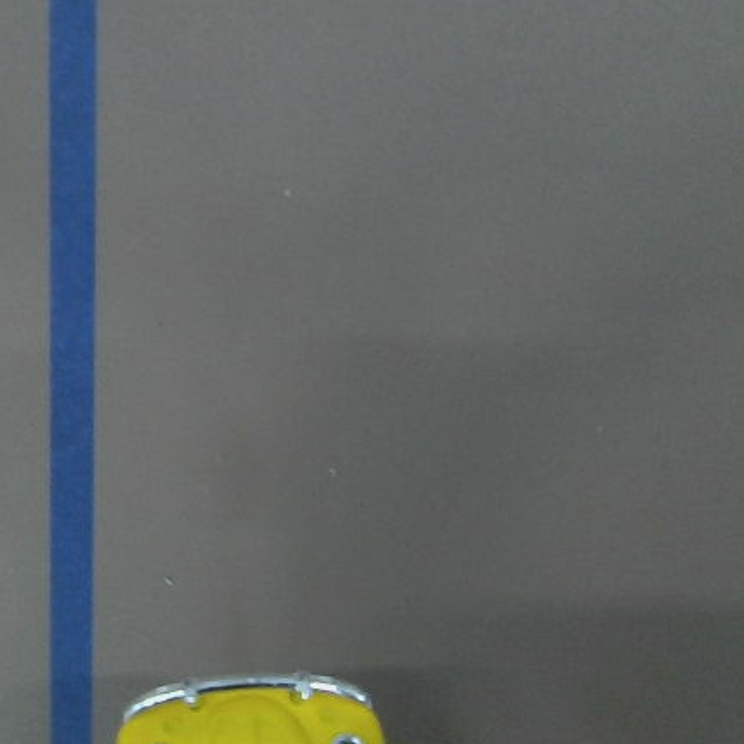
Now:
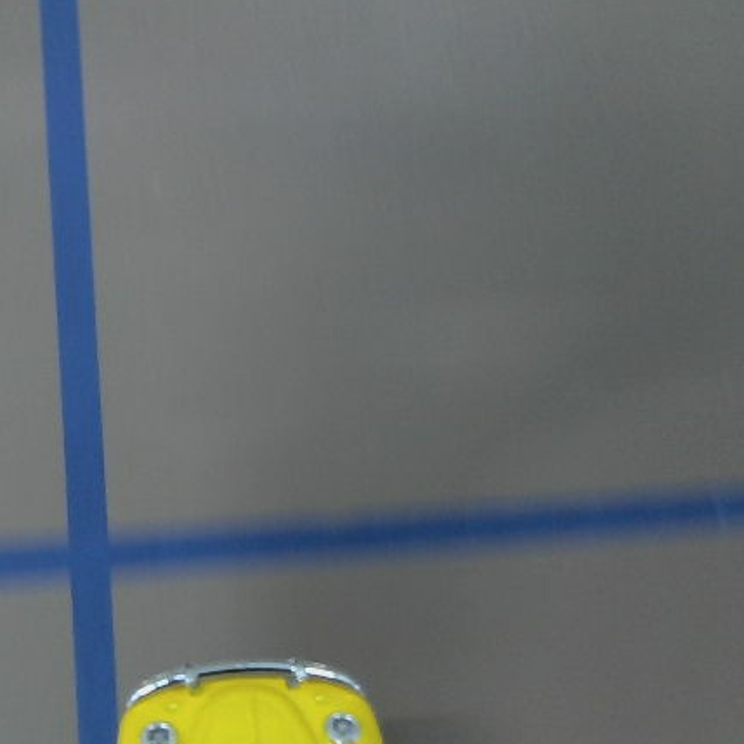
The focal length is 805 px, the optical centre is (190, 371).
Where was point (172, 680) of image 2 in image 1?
moved
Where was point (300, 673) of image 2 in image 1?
moved
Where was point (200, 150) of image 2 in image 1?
[223, 454]
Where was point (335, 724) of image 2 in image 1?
moved
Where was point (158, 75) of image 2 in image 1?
[182, 369]
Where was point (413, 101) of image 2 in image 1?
[471, 407]
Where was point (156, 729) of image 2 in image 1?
moved
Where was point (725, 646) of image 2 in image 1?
out of view
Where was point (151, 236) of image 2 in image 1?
[163, 545]
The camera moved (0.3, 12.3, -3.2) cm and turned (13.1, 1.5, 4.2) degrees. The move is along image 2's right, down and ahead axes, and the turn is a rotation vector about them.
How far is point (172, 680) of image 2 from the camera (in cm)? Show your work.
In image 1: it moved, so can't triangulate
Depth ~ 14.6 cm
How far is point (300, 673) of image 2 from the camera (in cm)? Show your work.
In image 1: it moved, so can't triangulate
Depth ~ 14.5 cm
